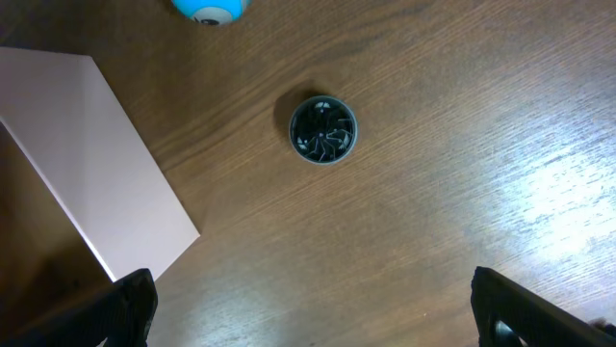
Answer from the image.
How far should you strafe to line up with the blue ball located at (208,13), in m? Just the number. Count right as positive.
-0.065

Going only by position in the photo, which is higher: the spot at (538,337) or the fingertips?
the fingertips

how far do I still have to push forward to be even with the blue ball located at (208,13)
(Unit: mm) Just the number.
158

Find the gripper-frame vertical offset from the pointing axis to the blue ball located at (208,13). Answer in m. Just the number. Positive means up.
0.081

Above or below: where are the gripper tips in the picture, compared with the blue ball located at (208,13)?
below

